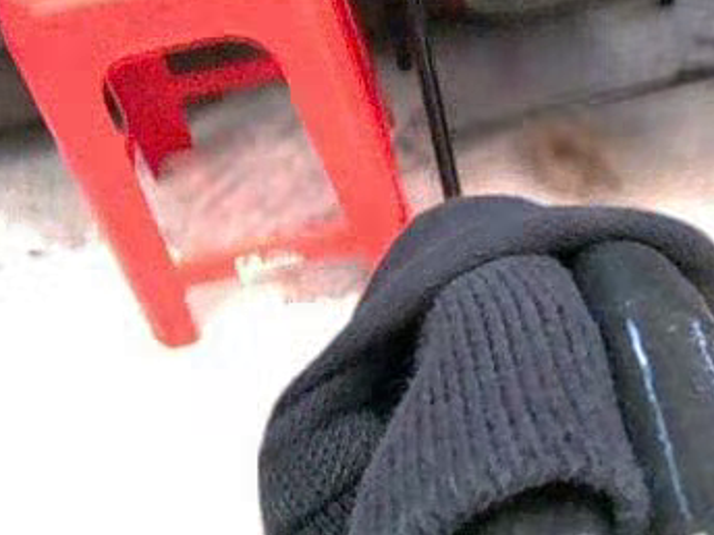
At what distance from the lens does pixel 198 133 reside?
1.215 metres

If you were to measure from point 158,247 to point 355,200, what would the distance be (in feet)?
0.676

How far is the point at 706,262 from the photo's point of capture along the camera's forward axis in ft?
0.284

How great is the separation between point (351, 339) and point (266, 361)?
2.933 ft

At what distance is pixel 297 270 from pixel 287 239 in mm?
138

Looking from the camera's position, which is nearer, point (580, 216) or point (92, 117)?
point (580, 216)

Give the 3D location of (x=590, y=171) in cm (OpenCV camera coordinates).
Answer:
(29.0, -12.0, 103.4)

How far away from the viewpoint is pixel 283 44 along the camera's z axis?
0.734m

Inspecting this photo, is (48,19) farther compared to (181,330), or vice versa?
(181,330)

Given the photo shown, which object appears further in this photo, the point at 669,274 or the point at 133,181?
the point at 133,181

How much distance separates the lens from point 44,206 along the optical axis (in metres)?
1.190

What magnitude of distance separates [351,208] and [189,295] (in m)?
0.276

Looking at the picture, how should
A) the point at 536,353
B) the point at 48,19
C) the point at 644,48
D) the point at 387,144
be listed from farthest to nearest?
the point at 644,48 → the point at 387,144 → the point at 48,19 → the point at 536,353

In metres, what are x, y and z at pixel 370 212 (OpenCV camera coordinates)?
(0.015, -0.056, 0.878)

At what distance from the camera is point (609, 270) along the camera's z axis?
0.075m

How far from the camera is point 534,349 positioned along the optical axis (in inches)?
2.52

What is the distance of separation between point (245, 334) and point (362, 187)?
248 millimetres

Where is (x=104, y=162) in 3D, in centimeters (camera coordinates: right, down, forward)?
(-22.6, -9.4, 80.7)

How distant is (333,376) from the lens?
0.273 ft

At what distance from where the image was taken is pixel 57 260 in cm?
112.6

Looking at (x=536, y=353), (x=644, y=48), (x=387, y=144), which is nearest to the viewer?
(x=536, y=353)

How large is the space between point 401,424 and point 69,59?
724mm

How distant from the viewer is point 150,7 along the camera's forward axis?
70.3cm
